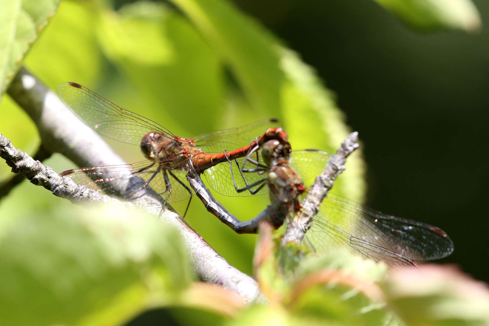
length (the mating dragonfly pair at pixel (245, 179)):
86 mm
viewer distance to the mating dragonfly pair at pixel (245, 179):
121 mm
